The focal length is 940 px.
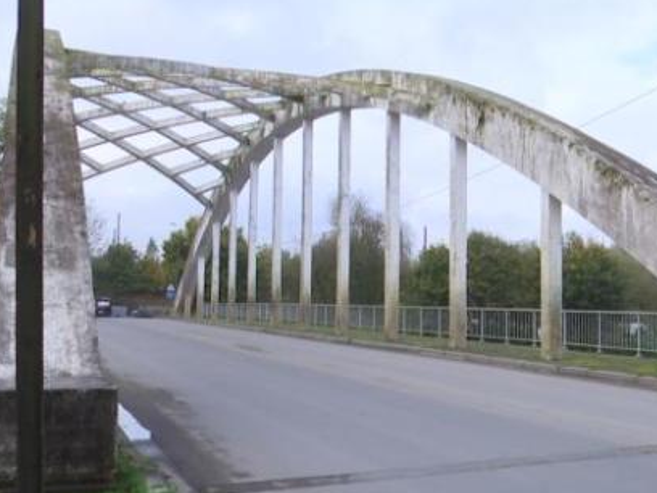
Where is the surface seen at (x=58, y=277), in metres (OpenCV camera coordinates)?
(-2.50, 0.29, 8.84)

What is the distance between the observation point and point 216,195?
59.5 metres

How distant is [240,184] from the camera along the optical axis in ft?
181

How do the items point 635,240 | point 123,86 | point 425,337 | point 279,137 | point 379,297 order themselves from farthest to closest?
point 379,297
point 279,137
point 123,86
point 425,337
point 635,240

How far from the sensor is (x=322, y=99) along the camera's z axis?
3890 centimetres

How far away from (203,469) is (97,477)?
152 centimetres

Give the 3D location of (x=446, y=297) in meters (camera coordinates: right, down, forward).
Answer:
(5.44, 2.33, 42.99)

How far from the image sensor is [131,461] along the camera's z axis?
804 cm

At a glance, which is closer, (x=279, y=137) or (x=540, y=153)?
(x=540, y=153)

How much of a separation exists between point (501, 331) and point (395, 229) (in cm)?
500

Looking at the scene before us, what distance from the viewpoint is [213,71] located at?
3725cm

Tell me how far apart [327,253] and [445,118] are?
119 ft

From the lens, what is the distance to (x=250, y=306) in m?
48.0

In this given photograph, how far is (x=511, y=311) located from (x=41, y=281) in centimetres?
2398

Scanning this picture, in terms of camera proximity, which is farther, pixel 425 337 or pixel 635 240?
pixel 425 337

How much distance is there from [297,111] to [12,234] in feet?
111

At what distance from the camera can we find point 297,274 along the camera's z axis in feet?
223

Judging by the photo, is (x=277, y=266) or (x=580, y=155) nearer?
(x=580, y=155)

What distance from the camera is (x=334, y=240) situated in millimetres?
63905

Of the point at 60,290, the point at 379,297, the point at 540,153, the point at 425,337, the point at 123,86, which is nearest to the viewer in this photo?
the point at 60,290

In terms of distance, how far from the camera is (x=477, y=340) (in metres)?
30.6

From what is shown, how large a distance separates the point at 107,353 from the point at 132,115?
24.6 m

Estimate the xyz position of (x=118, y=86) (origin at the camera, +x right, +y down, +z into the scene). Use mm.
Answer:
(-8853, -6760, 40008)
